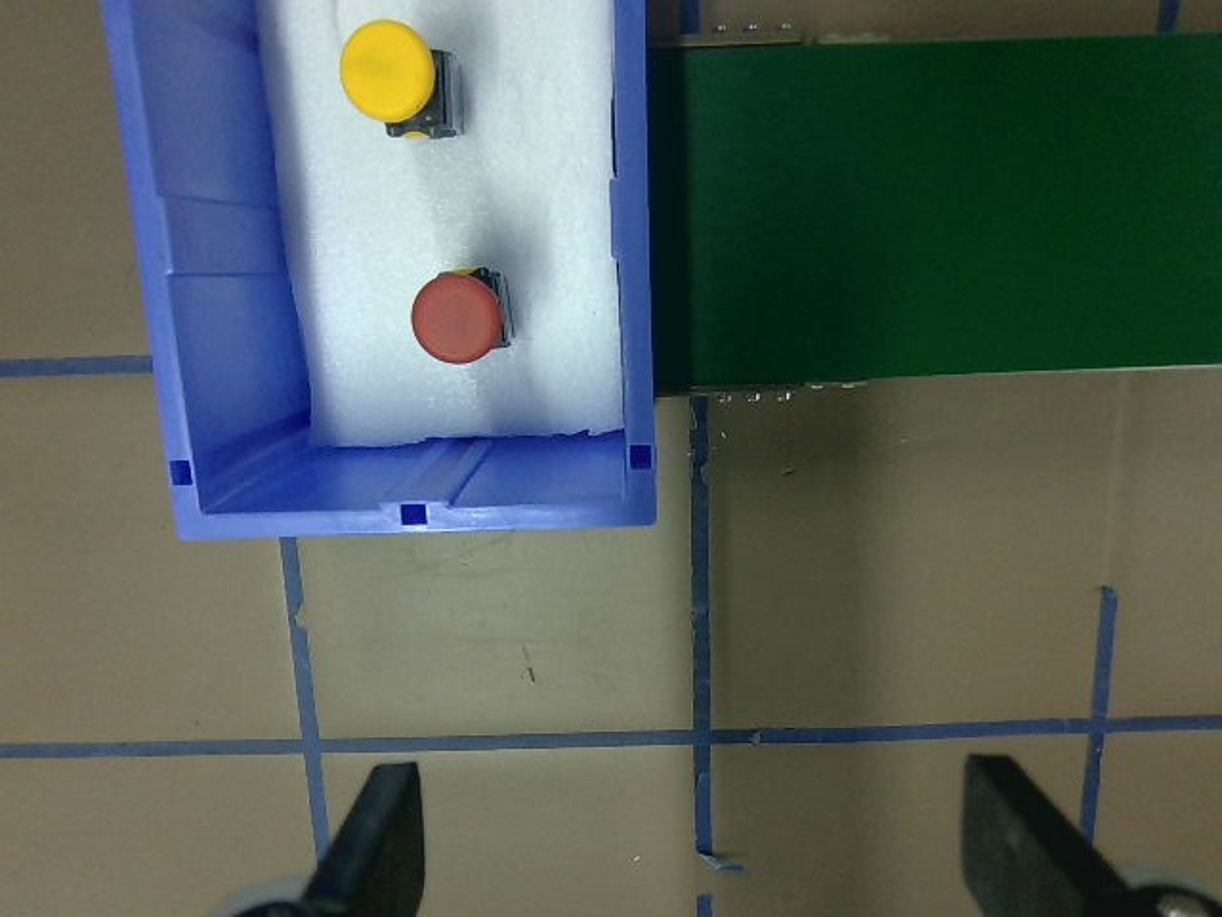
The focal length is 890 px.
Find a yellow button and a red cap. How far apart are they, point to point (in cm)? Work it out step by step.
Yellow button: at (388, 75), depth ~ 35.7 cm
Red cap: at (455, 314), depth ~ 37.6 cm
Offset in the image plane ~ 9.6 cm
Depth offset = 37.6 - 35.7 = 1.9 cm
Straight-line distance = sqrt(offset in the image plane**2 + depth offset**2) = sqrt(9.6**2 + 1.9**2) = 9.8 cm
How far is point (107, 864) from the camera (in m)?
0.566
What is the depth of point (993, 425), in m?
0.497
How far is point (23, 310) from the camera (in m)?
0.487
